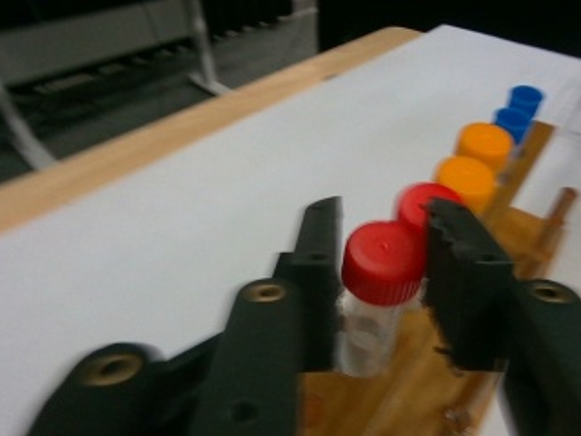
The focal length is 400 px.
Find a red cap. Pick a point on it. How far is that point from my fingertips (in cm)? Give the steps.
Where the fingertips would meet: pixel (380, 244), depth ≈ 11.4 cm
Red cap: pixel (382, 267), depth ≈ 9.1 cm
Forward = object depth − fingertip depth = 9.1 − 11.4 = -2.3 cm
Right of the fingertips ≈ -0.1 cm
Down from the fingertips ≈ 0.4 cm
Distance = √(forward² + right² + down²) = √((-2.3)² + (-0.1)² + 0.4²) = 2.3 cm
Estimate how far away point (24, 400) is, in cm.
19.8
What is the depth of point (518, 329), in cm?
6.5
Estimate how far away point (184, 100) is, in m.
1.749
